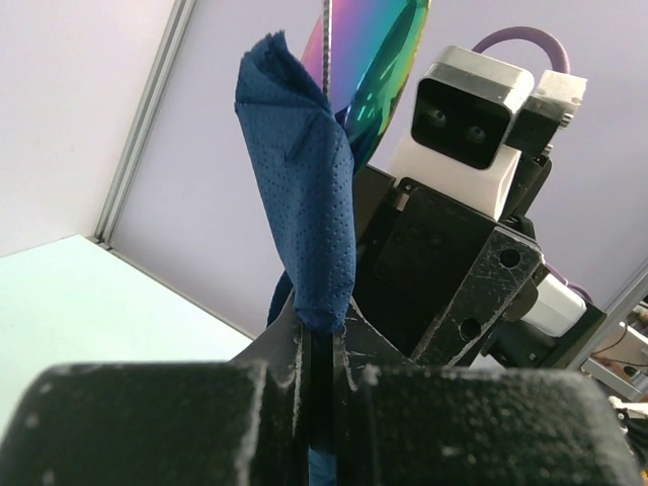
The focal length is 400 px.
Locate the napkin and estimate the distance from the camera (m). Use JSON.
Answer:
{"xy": [304, 182], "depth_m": 0.091}

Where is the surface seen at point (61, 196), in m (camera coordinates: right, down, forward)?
(-0.521, -0.096, 0.766)

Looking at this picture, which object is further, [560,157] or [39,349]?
[560,157]

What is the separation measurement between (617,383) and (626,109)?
60.7cm

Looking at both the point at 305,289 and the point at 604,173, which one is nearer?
the point at 305,289

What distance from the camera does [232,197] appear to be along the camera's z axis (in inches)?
34.57

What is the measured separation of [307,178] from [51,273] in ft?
2.696

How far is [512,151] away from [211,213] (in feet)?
2.579

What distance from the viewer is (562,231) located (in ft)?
2.509

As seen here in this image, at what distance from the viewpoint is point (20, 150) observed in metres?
0.626

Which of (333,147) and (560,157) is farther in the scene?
(560,157)

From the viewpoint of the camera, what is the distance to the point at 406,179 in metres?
0.199

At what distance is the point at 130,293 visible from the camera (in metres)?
0.795

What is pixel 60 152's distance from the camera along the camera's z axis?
70.3cm

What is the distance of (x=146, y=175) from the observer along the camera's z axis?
899 mm

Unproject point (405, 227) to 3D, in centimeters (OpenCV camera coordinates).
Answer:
(3.7, -0.9, 18.8)

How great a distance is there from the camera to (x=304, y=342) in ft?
0.297

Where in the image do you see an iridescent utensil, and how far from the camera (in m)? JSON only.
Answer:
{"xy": [377, 56], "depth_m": 0.105}

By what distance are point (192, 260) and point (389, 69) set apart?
89.2 cm
